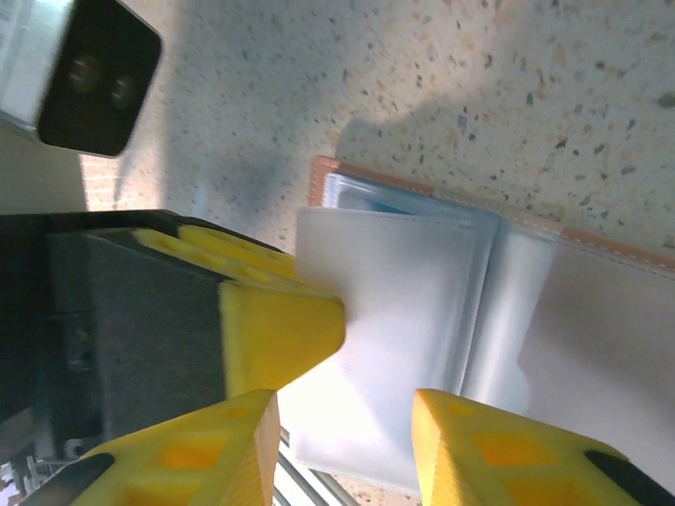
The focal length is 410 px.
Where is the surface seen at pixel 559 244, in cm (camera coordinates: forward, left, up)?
(10.3, -5.5, 0.3)

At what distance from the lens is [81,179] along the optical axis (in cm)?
14.4

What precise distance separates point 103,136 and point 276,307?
7.7cm

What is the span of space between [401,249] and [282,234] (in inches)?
3.77

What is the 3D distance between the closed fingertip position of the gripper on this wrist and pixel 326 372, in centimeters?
4.1

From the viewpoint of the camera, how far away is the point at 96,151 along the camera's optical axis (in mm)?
124

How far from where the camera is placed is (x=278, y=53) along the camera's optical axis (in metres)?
0.185

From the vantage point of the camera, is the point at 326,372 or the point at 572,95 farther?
the point at 326,372

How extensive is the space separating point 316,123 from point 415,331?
0.098m

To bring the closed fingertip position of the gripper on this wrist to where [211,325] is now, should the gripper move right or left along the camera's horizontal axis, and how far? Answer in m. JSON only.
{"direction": "left", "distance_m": 0.032}

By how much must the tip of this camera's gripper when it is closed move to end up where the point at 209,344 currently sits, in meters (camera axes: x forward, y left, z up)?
(0.005, 0.032, 0.014)

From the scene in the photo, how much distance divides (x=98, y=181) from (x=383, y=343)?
412 millimetres

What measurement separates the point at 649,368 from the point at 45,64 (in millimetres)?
156

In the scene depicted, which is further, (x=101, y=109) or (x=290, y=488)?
(x=290, y=488)

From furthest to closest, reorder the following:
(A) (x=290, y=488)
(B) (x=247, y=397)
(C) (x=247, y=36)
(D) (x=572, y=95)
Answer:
1. (A) (x=290, y=488)
2. (C) (x=247, y=36)
3. (D) (x=572, y=95)
4. (B) (x=247, y=397)

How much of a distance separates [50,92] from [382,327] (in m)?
0.108

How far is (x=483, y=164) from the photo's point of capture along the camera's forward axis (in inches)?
4.91

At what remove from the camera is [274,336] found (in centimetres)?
10.4

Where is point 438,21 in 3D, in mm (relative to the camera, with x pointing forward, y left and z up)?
(128, -31, 74)

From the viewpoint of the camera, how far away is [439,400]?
0.082m

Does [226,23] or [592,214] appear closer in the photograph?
[592,214]

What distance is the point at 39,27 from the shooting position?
0.314 feet

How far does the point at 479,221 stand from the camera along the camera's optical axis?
116 mm

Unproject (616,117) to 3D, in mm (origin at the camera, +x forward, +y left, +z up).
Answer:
(99, -67, 34)

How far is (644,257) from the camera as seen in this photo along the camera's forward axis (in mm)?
94

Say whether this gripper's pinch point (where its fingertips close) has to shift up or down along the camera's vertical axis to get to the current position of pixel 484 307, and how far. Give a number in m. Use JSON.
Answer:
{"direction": "up", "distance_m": 0.020}

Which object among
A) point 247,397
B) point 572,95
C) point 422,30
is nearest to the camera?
point 247,397
